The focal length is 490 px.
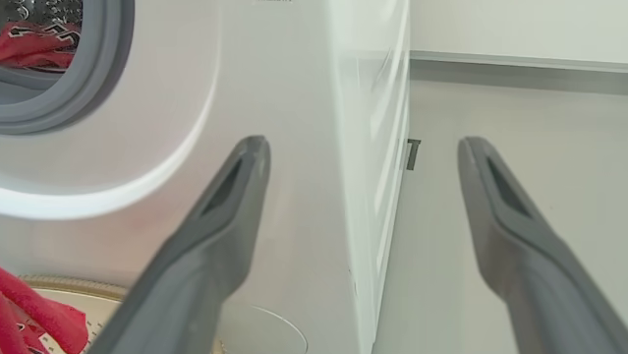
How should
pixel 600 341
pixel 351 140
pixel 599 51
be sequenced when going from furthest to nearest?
pixel 599 51, pixel 351 140, pixel 600 341

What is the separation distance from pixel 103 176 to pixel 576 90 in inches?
34.87

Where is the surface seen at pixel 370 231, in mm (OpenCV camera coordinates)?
(51, 49, 441)

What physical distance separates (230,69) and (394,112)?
334mm

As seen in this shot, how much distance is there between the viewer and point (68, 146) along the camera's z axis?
0.395m

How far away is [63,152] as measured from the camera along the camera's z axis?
0.401 meters

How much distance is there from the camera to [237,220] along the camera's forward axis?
8.7 cm

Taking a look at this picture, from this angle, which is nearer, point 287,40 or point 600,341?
point 600,341

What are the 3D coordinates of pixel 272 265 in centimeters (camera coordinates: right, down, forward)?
(-3.5, 7.3, 40.6)

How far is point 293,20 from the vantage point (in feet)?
0.857

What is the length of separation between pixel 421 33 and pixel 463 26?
0.080 meters

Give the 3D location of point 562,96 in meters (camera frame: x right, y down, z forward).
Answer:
(0.492, -0.160, 0.906)

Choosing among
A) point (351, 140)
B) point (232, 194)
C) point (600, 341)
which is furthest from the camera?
point (351, 140)

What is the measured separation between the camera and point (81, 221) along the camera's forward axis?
16.77 inches

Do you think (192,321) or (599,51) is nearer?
(192,321)

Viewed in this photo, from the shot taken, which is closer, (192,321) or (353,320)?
(192,321)

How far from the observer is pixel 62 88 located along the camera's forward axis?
353 mm

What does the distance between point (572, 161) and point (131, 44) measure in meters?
0.701

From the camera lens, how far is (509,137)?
2.699 feet

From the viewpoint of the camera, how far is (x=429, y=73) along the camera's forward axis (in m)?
1.043

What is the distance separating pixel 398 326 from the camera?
1.875 feet

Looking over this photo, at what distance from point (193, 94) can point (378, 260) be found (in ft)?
0.986

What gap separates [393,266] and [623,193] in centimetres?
37.3
